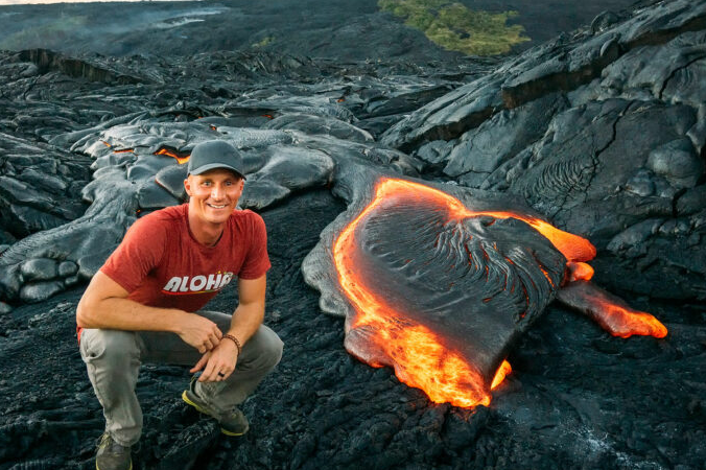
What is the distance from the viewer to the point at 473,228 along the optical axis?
509 cm

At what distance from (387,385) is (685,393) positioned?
1.99 meters

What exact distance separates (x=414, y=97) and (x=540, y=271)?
7.76 meters

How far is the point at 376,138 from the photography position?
945cm

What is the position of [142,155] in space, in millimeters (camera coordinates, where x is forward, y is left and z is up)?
(6795, 3038, 1153)

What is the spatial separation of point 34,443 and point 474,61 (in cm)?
2415

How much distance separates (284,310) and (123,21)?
36279 mm

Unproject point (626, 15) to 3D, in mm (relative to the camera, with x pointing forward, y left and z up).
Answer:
(7630, -4081, 3305)

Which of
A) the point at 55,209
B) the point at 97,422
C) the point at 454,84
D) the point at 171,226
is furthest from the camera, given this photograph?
the point at 454,84

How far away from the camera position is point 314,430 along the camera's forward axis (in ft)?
9.42

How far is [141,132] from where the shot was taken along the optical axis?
7.90 metres

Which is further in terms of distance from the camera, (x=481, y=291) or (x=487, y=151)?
(x=487, y=151)

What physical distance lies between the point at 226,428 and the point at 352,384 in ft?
3.07

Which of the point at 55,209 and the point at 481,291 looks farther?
the point at 55,209

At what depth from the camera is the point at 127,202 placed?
17.9ft

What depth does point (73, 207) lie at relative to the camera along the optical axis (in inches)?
228

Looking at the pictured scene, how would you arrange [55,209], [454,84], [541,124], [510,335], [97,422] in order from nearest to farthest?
[97,422] → [510,335] → [55,209] → [541,124] → [454,84]

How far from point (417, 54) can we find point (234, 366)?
87.4ft

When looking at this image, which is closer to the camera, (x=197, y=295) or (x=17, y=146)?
(x=197, y=295)

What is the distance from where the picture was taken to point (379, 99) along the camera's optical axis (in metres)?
11.9

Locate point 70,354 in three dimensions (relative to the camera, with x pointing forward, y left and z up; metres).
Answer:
(3.41, 2.07, -0.88)

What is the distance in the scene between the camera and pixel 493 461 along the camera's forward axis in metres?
2.82

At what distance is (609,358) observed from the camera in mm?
3837
